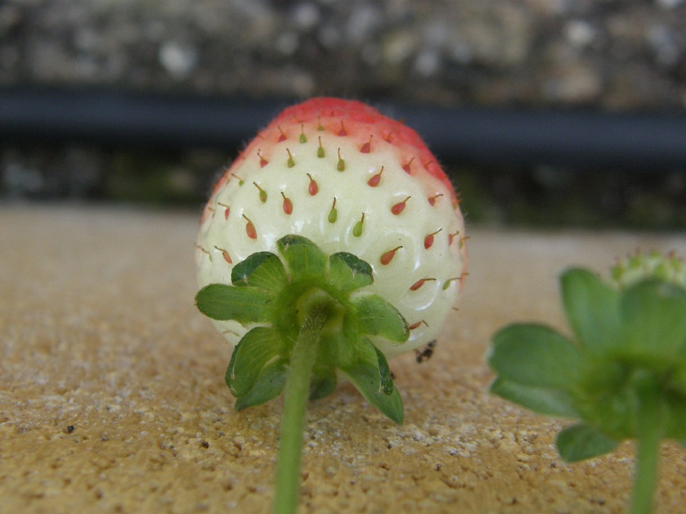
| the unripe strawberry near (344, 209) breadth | 23 mm |
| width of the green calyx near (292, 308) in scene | 16 mm |
